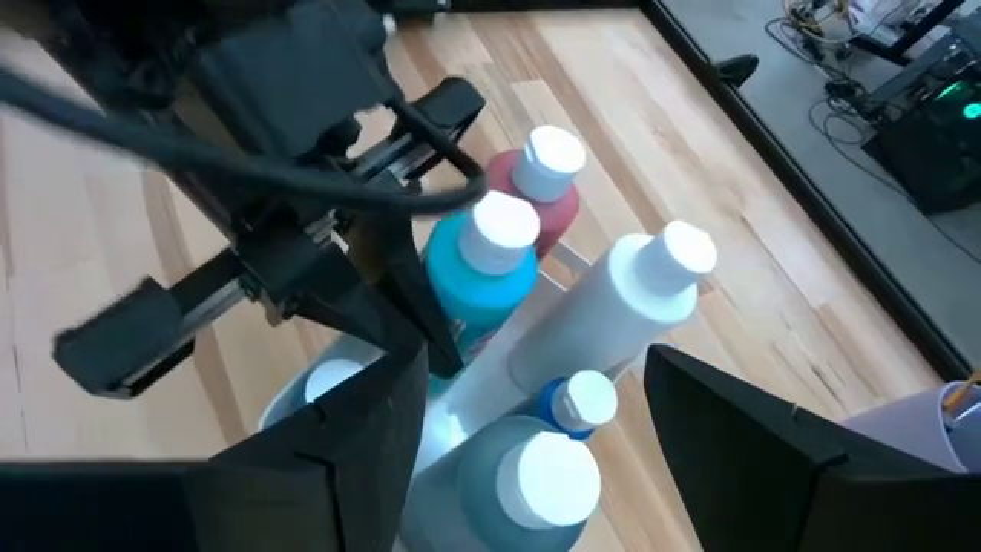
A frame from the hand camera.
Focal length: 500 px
Input: which way should the gripper go, right or left, to give the white bottle located at 632,298 more room?
A: left
B: right
Output: A
Input: Relative to the blue bottle located at 574,404, is the gripper on the right or the left in this photo?
A: left
B: right
Output: A
Input: With respect to the picture, does the white bottle located at 632,298 head down or up to reach the blue bottle located at 574,404?
A: up
B: down
Output: B
Input: Picture the gripper moving 250 millimetres forward the way it points: would its fingertips end up past the red bottle located at 532,170?
A: Yes
B: No
Output: A
